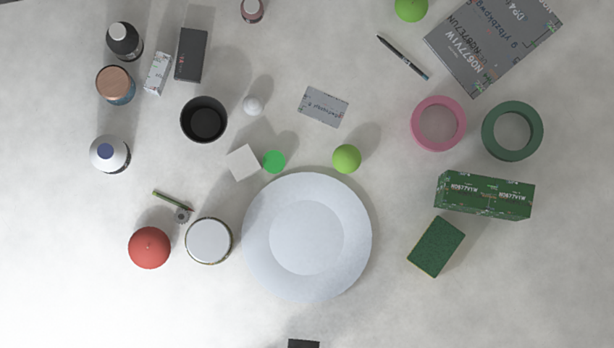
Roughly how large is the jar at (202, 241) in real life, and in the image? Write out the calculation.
Physical span ≈ 9.0 cm
Edges: (184, 241), (233, 241)
Apparent span = 233 - 184 = 49 px
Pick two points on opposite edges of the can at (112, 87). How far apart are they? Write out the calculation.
Physical span ≈ 6.4 cm
Edges: (103, 97), (127, 73)
Apparent span = √((127 - 103)² + (97 - 73)²) = 34 px
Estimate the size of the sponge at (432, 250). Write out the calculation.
Physical span ≈ 10.1 cm
Edges: (420, 268), (451, 225)
Apparent span = √((451 - 420)² + (268 - 225)²) = 53 px
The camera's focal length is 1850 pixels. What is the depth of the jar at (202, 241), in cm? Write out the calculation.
Depth = focal length · physical span / apparent span = 1850 · 9.0 / 49 = 339.8 cm
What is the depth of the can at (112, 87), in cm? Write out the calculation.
Depth = focal length · physical span / apparent span = 1850 · 6.4 / 34 = 348.2 cm
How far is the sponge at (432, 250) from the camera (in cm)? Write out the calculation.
Depth = focal length · physical span / apparent span = 1850 · 10.1 / 53 = 352.5 cm
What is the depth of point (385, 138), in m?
3.55
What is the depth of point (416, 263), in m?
3.50
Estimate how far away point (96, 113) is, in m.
3.55
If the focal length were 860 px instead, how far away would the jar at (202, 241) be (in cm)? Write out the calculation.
Depth = focal length · physical span / apparent span = 860 · 9.0 / 49 = 158.0 cm
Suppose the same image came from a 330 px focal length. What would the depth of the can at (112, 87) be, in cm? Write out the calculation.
Depth = focal length · physical span / apparent span = 330 · 6.4 / 34 = 62.1 cm
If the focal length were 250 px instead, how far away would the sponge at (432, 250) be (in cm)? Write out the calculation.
Depth = focal length · physical span / apparent span = 250 · 10.1 / 53 = 47.6 cm
